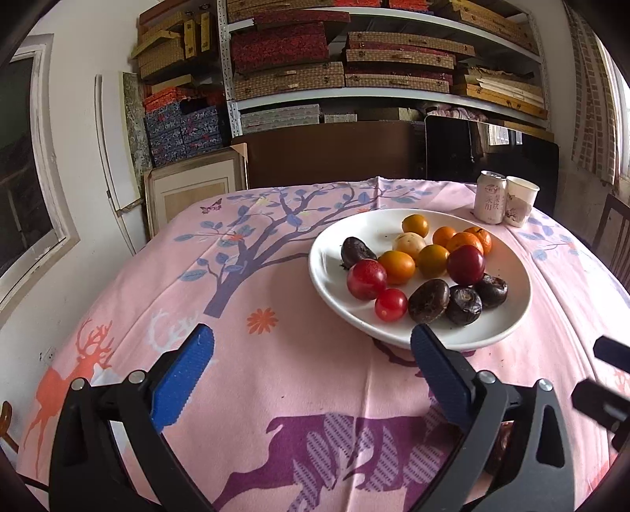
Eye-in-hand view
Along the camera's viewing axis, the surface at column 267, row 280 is 28 cm out.
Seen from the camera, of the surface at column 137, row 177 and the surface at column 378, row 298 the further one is the surface at column 137, row 177.
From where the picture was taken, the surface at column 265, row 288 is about 27 cm away.
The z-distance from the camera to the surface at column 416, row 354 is 10 cm.
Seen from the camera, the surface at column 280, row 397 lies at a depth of 16 cm.
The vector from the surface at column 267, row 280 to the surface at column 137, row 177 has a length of 136 cm.
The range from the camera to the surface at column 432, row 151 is 93 cm.
